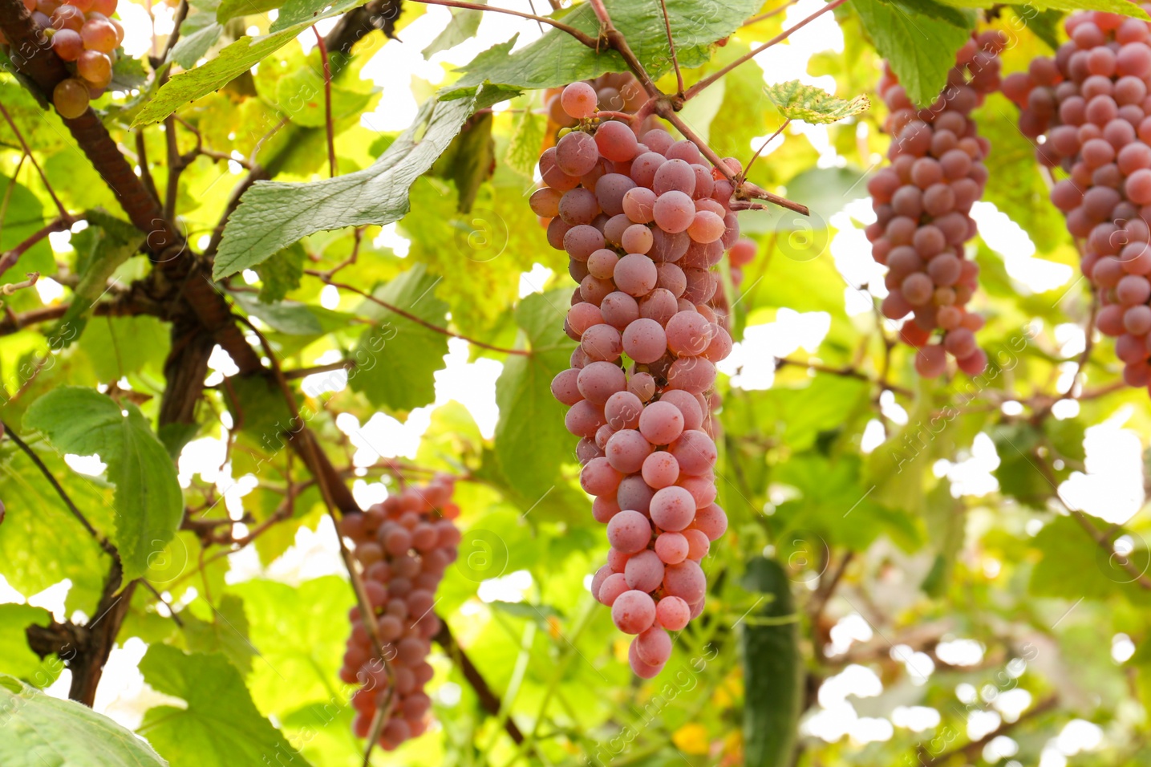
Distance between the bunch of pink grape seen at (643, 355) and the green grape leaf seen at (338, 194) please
13.5 cm

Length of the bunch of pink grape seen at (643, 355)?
21.5 cm

